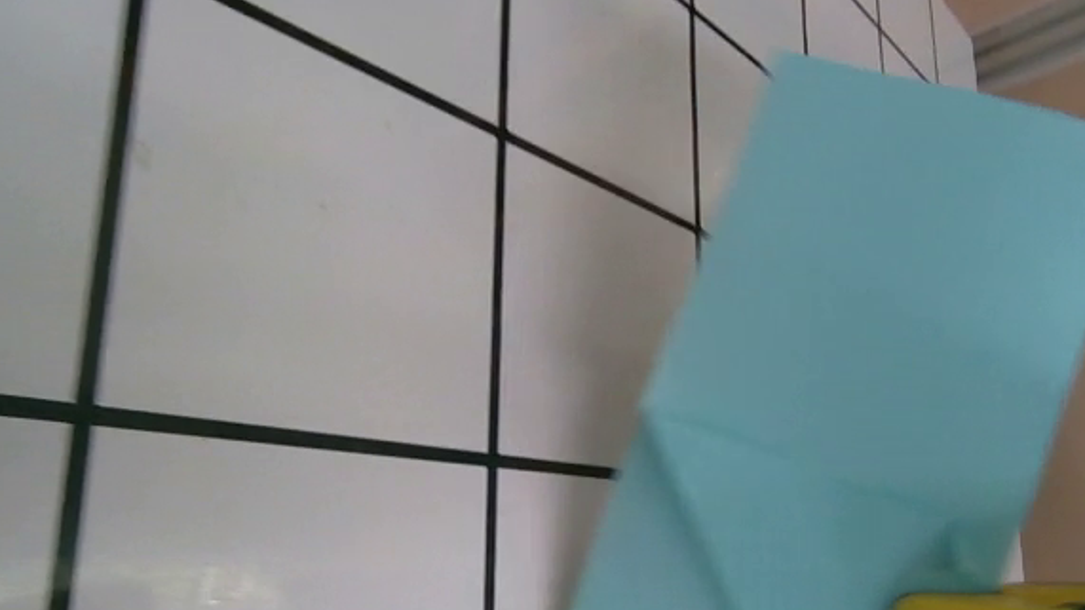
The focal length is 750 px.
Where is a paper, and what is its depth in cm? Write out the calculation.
Position in the image: (882, 392)
Endpoints: (653, 371), (1028, 503)
Span in the image = sqrt((1028 - 653)^2 + (503 - 371)^2) = 398 px
True span: about 9.3 cm
Distance from the camera = focal length * true span / span in the image = 750 * 9.3 / 398 = 17.5 cm
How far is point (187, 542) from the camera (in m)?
0.15
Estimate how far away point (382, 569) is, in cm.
18.3
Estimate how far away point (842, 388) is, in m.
0.18
